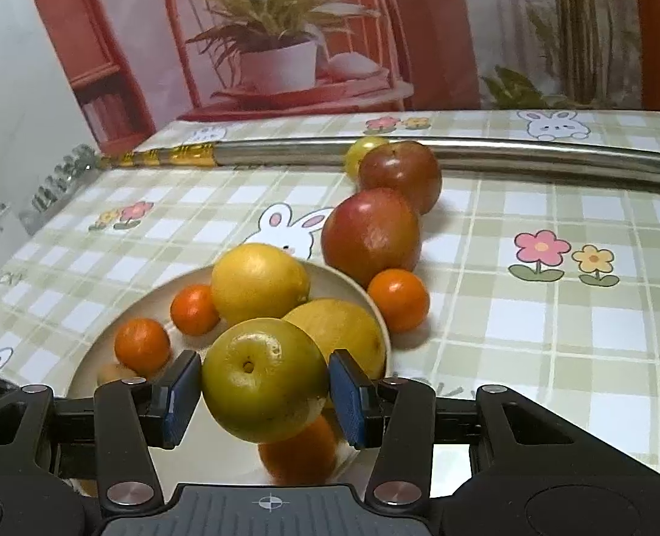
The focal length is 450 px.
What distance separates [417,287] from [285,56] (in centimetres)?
61.0

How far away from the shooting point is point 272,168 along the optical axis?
1.582 ft

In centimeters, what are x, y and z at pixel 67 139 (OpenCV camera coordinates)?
(-82.3, -41.1, 122.9)

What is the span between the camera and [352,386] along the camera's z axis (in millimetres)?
115

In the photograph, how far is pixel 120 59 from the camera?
30.98 inches

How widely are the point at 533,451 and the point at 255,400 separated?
85 mm

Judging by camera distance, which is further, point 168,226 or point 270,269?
point 168,226

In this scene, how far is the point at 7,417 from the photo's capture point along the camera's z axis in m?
0.07

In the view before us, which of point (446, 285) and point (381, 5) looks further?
point (381, 5)

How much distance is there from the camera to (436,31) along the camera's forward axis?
632 millimetres

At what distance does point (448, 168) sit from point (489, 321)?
18.1cm

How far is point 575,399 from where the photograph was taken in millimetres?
206

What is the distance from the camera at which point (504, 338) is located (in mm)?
249

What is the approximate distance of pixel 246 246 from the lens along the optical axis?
279 millimetres

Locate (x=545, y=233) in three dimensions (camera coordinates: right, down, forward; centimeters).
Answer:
(16.0, -2.4, 30.9)

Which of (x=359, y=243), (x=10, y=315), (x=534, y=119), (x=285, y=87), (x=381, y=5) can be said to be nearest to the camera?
(x=359, y=243)

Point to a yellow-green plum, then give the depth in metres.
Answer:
(264, 380), 0.131 metres

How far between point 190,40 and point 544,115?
62.6 centimetres
